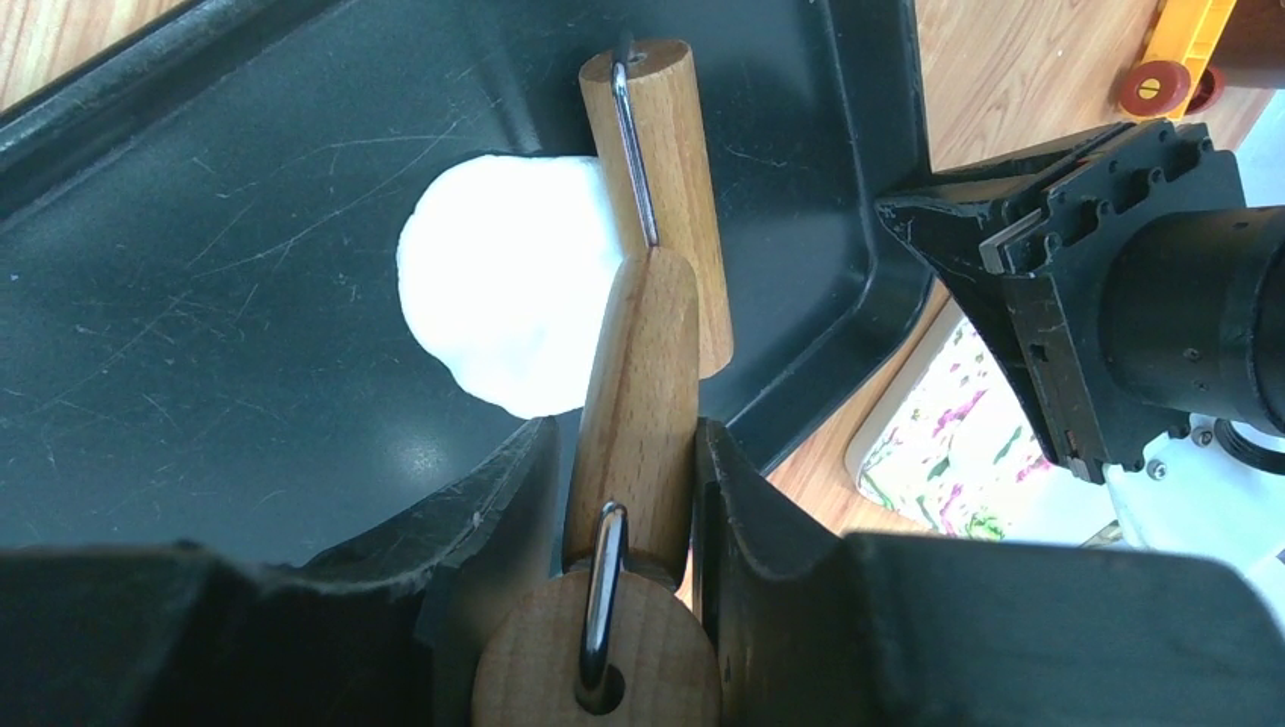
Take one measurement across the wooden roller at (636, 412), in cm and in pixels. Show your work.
Physical size ≈ 2.3 cm
Endpoints: (585, 406), (696, 421)
Size in the image = sqrt((696 - 585)^2 + (421 - 406)^2) = 112 px
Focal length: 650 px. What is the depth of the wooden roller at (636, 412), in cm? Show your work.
Distance from the camera = focal length * physical size / size in the image = 650 * 2.3 / 112 = 13.3 cm
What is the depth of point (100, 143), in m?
0.135
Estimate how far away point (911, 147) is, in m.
0.256
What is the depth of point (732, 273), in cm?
25.8
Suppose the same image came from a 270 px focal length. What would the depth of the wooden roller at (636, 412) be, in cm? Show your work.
Distance from the camera = focal length * physical size / size in the image = 270 * 2.3 / 112 = 5.5 cm
